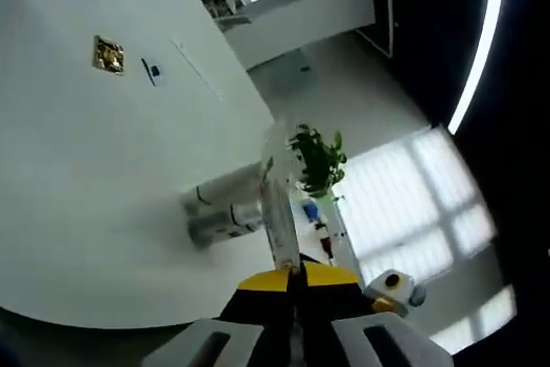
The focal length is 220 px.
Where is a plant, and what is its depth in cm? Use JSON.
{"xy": [322, 159], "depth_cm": 108.2}
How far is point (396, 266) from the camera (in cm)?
205.5
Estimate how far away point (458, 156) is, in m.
2.303
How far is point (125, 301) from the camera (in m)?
0.141
